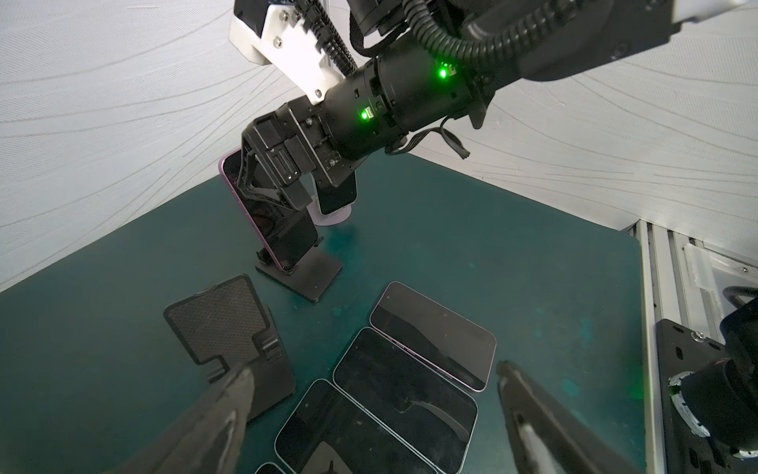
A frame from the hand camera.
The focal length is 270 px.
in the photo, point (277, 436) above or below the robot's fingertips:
below
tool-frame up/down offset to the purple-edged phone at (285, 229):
down: 6 centimeters
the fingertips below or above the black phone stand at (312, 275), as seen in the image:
below
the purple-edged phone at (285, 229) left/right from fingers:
left: 11 centimeters
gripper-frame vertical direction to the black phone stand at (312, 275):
down
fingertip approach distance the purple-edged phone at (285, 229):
23 centimeters
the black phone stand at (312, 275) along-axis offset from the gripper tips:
25 centimeters
